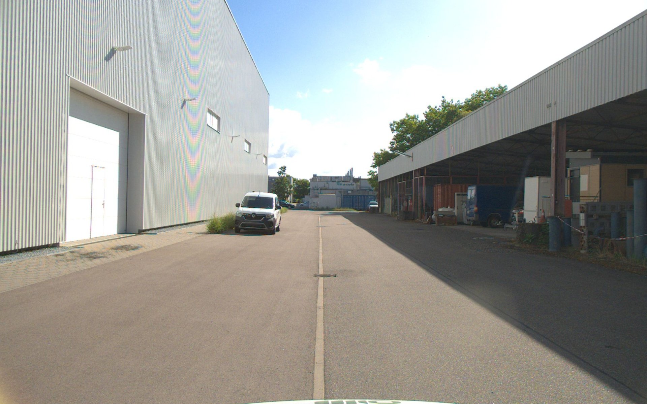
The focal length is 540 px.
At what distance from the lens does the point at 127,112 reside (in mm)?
20748

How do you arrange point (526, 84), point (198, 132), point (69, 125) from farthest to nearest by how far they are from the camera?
point (198, 132) → point (526, 84) → point (69, 125)

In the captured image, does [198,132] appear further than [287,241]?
Yes

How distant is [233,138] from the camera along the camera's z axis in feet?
137

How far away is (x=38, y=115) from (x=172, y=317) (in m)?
8.51

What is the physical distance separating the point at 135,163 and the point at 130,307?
47.2ft

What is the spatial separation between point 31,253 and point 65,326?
763 centimetres

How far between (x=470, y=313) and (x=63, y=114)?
11.7 metres

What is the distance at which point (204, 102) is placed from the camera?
31.4m

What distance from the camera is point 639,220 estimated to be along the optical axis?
1337 centimetres

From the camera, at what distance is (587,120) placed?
25.8 meters

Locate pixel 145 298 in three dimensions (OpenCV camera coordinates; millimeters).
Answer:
(-2759, 1433, 8180)

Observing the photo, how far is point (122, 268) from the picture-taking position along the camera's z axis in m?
11.2

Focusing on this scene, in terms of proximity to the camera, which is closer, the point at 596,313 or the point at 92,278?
the point at 596,313

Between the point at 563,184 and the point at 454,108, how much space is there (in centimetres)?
5911

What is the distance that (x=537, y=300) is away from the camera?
834 centimetres

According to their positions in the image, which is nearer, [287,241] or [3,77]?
[3,77]

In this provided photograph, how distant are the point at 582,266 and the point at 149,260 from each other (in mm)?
10019

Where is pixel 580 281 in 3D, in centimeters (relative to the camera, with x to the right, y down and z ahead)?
(467, 147, 1011)

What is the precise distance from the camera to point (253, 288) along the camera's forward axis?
31.8 feet

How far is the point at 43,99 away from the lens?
13.2m

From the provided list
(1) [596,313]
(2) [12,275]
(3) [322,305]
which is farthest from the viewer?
(2) [12,275]

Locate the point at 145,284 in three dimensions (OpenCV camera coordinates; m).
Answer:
(-3.22, 1.44, 9.53)
